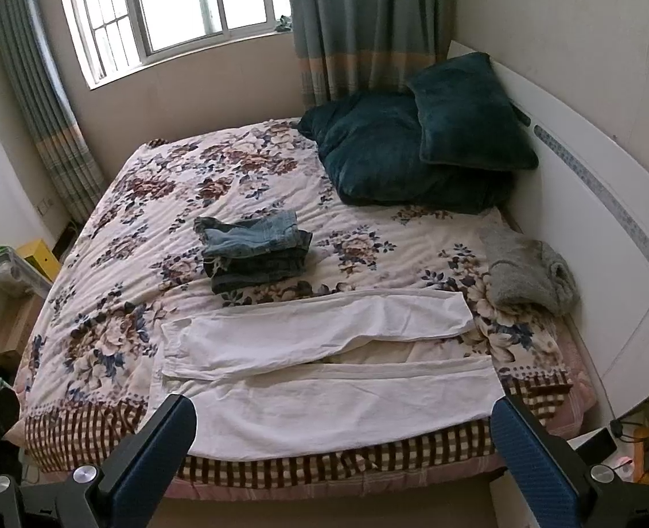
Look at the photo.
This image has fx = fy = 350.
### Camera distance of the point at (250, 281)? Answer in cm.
About 104.9 centimeters.

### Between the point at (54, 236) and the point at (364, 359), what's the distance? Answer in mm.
About 2646 millimeters.

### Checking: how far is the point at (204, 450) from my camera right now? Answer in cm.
About 67.9 centimeters.

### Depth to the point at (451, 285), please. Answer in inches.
About 39.2 inches.

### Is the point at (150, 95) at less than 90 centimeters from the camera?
Nope.

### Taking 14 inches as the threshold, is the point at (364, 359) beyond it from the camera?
Yep.

